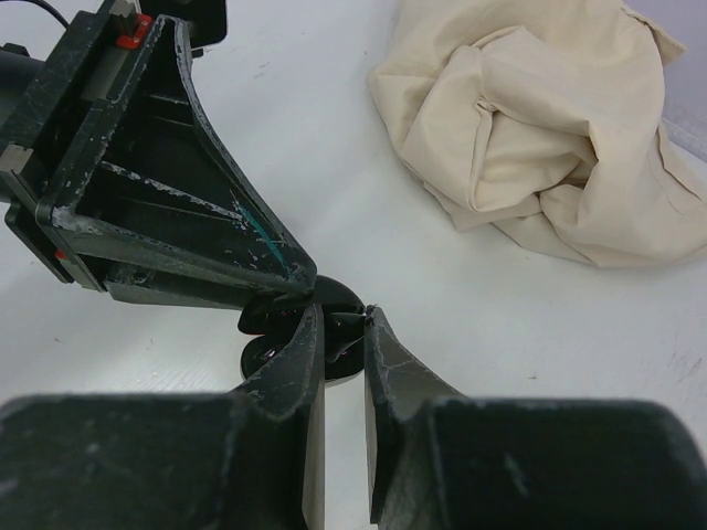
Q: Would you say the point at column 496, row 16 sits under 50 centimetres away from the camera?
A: yes
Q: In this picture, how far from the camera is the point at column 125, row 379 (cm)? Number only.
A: 30.7
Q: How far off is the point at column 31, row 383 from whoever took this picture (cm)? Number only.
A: 29.8
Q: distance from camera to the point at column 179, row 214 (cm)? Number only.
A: 14.7
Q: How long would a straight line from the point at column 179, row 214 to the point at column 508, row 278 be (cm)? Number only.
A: 30.6
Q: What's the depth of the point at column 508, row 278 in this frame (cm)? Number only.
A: 38.0
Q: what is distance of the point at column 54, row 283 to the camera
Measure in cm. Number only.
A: 32.8
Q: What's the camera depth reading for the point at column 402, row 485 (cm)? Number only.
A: 6.1
